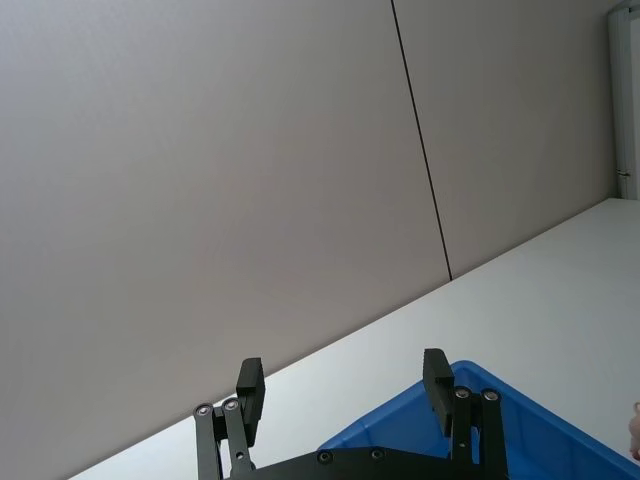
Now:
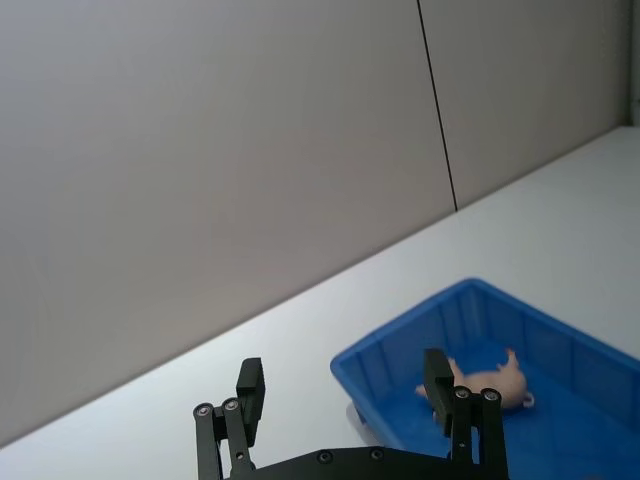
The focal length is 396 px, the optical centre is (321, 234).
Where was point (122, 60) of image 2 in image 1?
[120, 131]
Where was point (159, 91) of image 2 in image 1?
[154, 160]
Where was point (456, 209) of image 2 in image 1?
[450, 277]
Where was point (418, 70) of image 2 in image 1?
[410, 143]
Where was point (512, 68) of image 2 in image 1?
[502, 142]
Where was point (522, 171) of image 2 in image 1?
[516, 240]
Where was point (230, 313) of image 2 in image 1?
[214, 384]
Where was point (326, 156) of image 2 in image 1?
[319, 224]
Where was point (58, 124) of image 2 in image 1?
[51, 191]
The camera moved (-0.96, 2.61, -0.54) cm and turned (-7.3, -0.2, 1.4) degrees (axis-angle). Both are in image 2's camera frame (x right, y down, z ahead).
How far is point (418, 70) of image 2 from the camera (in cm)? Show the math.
Match in image 1: (410, 143)
Lens distortion: small
Without the rotation = (410, 143) rotated by (7.3, 0.2, -1.4) degrees = (412, 86)
Shift in y = 86 - 70 = 16 px
Pixels from centre = 86 - 234 = -148 px
Depth = (focal length · move down - pixels from centre · move ahead) / shift = (396 · 2.61 - (-148) · (-0.54)) / 16 = (1033.56 - 79.92) / 16 = 953.64 / 16 = 59.6 cm
